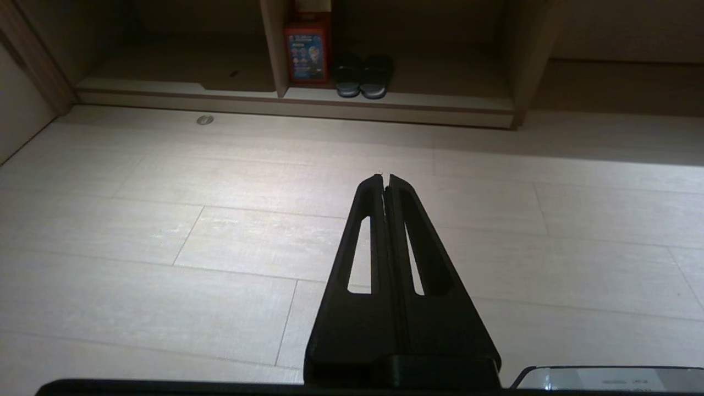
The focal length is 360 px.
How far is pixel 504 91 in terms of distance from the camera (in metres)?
1.227

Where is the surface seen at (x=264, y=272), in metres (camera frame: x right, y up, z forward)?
(-0.210, -0.167, 0.838)

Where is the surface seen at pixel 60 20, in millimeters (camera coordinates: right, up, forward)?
(-1015, 627, 1219)

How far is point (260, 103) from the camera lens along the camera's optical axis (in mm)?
1235

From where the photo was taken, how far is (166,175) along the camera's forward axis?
3.494 ft

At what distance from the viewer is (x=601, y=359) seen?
688 mm

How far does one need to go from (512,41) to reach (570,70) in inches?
16.44

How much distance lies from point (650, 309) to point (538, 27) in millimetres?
785

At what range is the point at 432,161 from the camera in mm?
1097

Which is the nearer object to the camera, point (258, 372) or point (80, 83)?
point (258, 372)

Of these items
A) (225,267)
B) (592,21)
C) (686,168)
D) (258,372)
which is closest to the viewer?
(258,372)

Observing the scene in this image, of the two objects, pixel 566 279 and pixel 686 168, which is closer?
pixel 566 279

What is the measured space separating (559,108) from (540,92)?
0.106m

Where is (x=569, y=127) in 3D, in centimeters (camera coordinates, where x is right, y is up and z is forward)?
(73.2, 24.9, 120.0)

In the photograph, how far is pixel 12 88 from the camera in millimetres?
1129

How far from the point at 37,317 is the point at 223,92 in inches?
32.60

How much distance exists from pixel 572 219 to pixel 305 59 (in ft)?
3.128

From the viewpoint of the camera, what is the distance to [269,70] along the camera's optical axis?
1.333 meters

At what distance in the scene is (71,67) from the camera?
1.273 m

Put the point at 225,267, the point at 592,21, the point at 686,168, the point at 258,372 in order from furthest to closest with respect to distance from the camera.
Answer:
the point at 592,21
the point at 686,168
the point at 225,267
the point at 258,372

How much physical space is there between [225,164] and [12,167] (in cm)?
67.2

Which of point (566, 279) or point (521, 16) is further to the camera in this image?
point (521, 16)

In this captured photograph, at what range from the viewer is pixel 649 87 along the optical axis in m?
1.358
